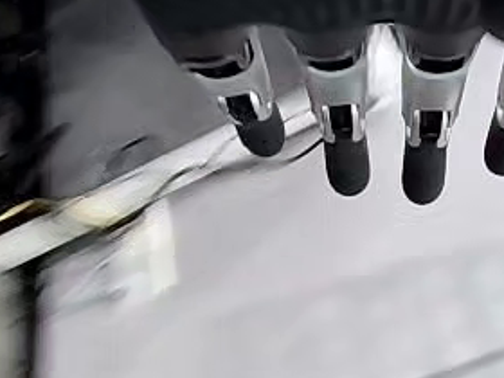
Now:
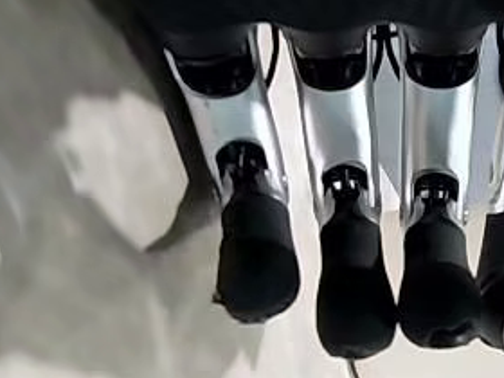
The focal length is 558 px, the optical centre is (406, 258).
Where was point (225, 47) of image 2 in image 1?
on the gripper
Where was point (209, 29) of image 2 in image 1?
on the gripper
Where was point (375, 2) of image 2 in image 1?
on the gripper
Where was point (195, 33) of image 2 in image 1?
on the gripper
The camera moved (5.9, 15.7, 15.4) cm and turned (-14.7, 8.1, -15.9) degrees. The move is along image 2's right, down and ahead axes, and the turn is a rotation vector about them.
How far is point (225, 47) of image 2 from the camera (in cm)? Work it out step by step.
In image 1: it moves with the camera, so can't triangulate
Estimated depth ≈ 10.8 cm
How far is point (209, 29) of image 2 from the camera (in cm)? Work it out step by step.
In image 1: it moves with the camera, so can't triangulate
Estimated depth ≈ 9.3 cm
